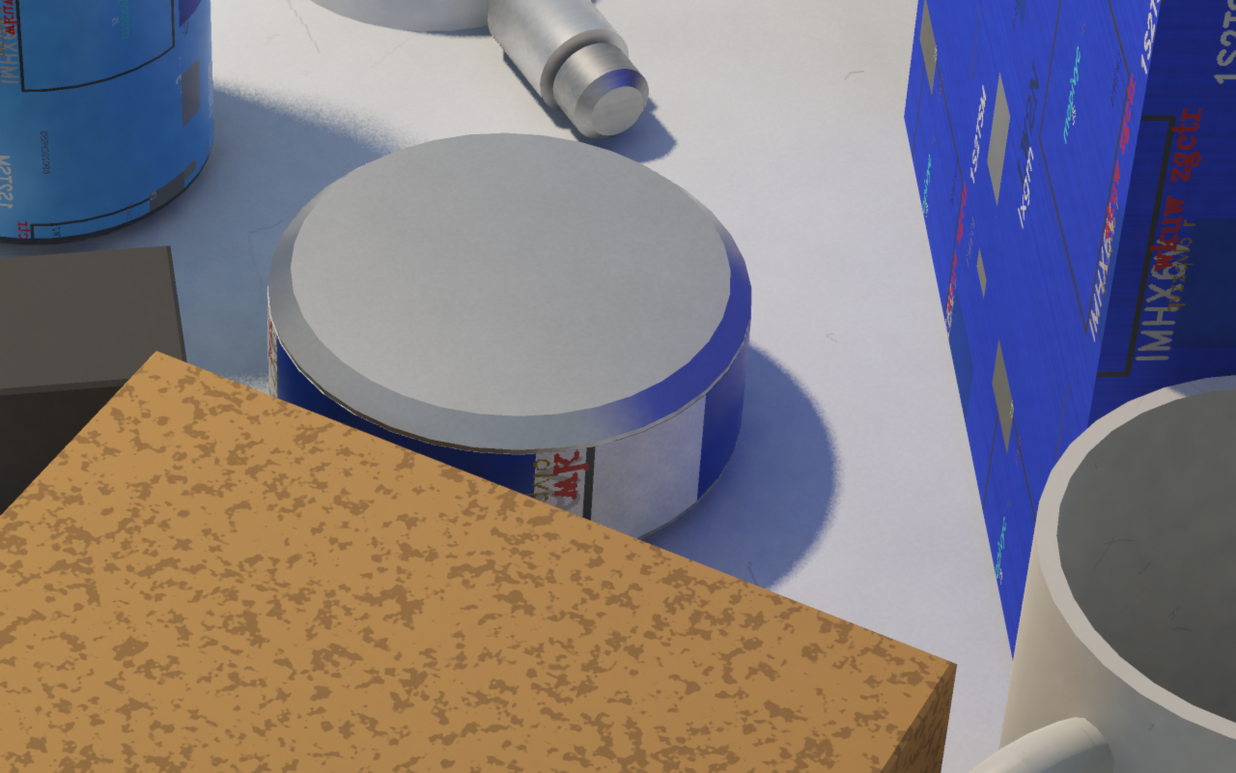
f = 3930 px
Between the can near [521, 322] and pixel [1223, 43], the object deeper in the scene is the can near [521, 322].
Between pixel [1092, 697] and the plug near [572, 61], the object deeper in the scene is the plug near [572, 61].
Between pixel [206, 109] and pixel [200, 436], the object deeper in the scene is pixel [206, 109].
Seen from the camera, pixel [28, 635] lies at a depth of 608 millimetres.
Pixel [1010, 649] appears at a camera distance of 671 millimetres.
